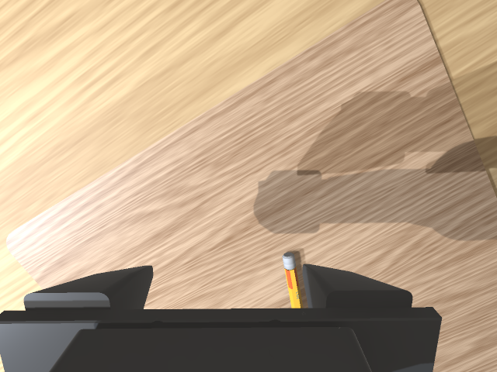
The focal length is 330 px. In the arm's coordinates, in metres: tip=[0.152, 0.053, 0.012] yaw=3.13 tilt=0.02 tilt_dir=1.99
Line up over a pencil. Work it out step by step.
Pencil: pixel (292, 280)
Spot straight below the gripper: (233, 215)
Offset right in the picture ≈ 0.037 m
Offset up in the picture ≈ -0.043 m
Picture right, in the arm's axes = (cos(yaw), sin(yaw)) = (cos(3.13), sin(3.13)) = (-1.000, 0.012)
Picture up, in the arm's axes = (-sin(yaw), cos(yaw)) = (-0.012, -1.000)
Move = offset right * picture right + offset up * picture up = 0.037 * (-1.000, 0.012) + (-0.043) * (-0.012, -1.000) = (-0.036, 0.043) m
New position = tip + move = (0.152, 0.053) + (-0.036, 0.043) = (0.116, 0.096) m
Length of the move = sqrt((-0.036)^2 + 0.043^2) = 0.056 m
Lined up already (within 0.02 m)? 0.056 >= 0.02, so no
